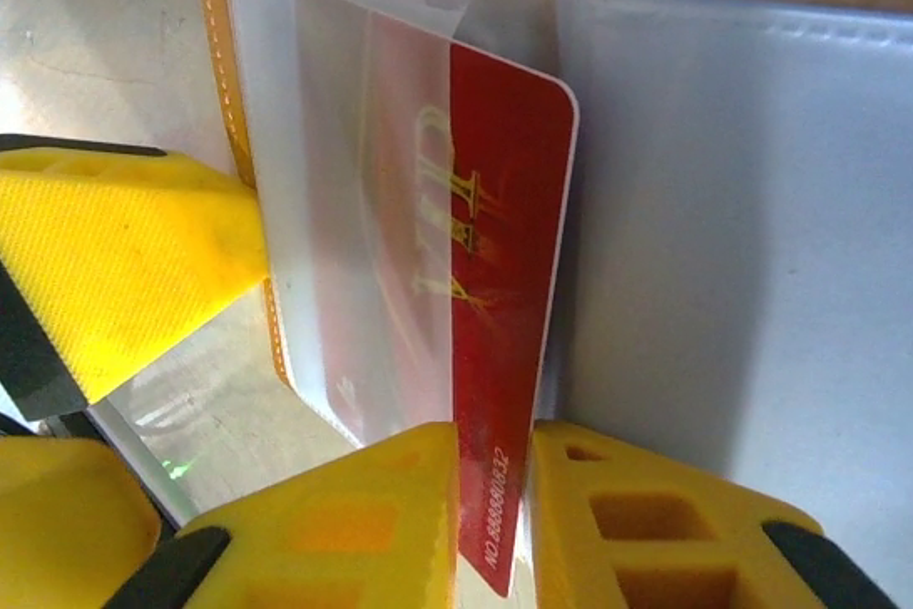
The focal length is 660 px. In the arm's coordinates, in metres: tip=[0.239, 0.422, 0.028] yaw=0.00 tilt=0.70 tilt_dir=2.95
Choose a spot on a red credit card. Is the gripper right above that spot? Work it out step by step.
Red credit card: at (467, 148)
Where the gripper would land: (491, 457)
Gap right in the image ≈ -0.002 m
Gap up in the image ≈ 0.045 m
Image right, in the arm's axes = (cos(yaw), sin(yaw)) = (cos(0.00), sin(0.00)) = (1.000, 0.000)
Image up, in the arm's axes = (-sin(yaw), cos(yaw)) = (0.000, 1.000)
Move = gap right × image right + gap up × image up = -0.002 × (1.000, 0.000) + 0.045 × (0.000, 1.000) = (-0.002, 0.045) m
Target = tip + move = (0.239, 0.422) + (-0.002, 0.045) = (0.237, 0.467) m
Length of the move = √((-0.002)² + 0.045²) = 0.045 m
Lined up (within 0.02 m)? 0.045 ≥ 0.02, so no
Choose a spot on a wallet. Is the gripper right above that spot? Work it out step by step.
Wallet: at (791, 166)
Where the gripper would land: (491, 457)
Gap right in the image ≈ 0.034 m
Gap up in the image ≈ 0.048 m
Image right, in the arm's axes = (cos(yaw), sin(yaw)) = (cos(0.00), sin(0.00)) = (1.000, 0.000)
Image up, in the arm's axes = (-sin(yaw), cos(yaw)) = (0.000, 1.000)
Move = gap right × image right + gap up × image up = 0.034 × (1.000, 0.000) + 0.048 × (0.000, 1.000) = (0.034, 0.048) m
Target = tip + move = (0.239, 0.422) + (0.034, 0.048) = (0.273, 0.470) m
Length of the move = √(0.034² + 0.048²) = 0.059 m
Lined up (within 0.02 m)? 0.059 ≥ 0.02, so no
